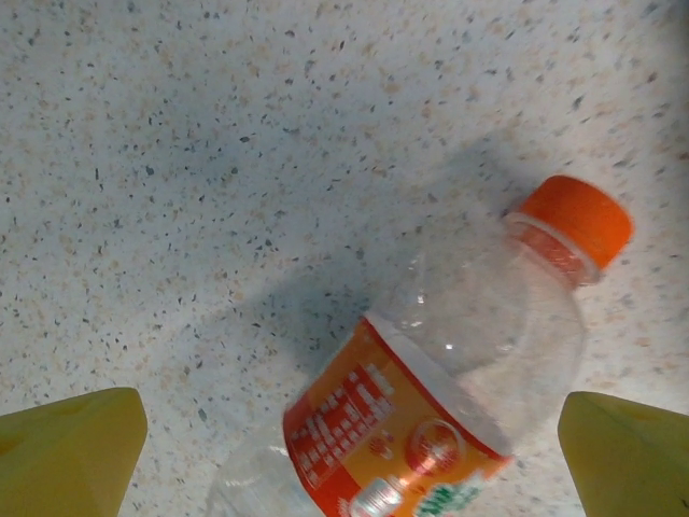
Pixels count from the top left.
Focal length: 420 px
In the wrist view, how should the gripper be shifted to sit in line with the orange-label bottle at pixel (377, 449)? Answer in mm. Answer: 7 right, 17 down
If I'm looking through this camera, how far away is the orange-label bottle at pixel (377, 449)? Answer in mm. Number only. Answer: 103
